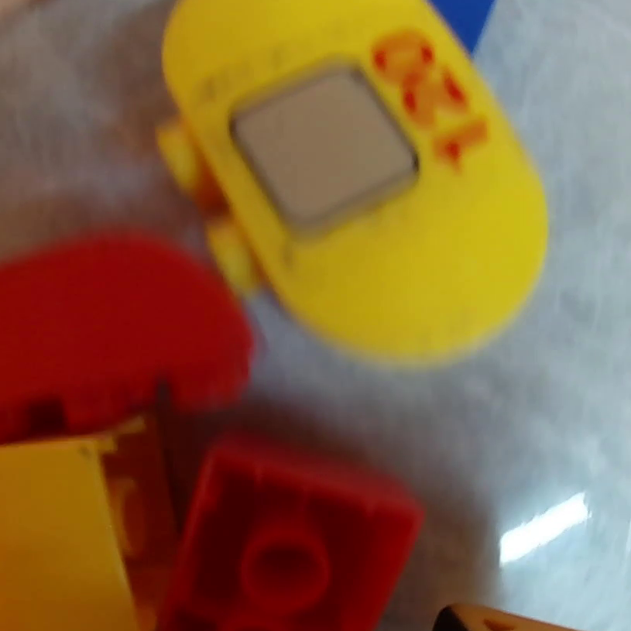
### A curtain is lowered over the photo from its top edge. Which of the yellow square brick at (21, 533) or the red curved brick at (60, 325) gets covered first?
the red curved brick

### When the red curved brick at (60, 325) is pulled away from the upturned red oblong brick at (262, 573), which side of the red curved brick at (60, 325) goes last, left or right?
right

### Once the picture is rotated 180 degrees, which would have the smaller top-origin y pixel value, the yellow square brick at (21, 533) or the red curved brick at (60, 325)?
the yellow square brick

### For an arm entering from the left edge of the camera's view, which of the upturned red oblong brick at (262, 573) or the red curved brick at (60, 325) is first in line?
the red curved brick

